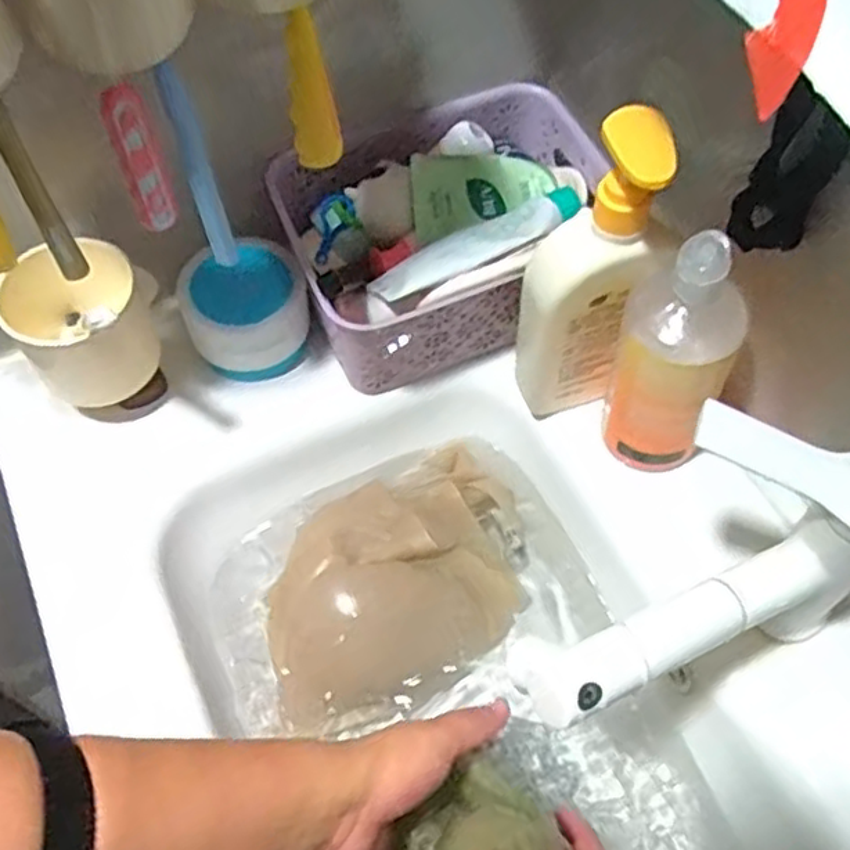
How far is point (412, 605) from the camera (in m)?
0.563
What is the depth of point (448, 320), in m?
0.556
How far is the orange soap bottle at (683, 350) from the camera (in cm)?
50.3
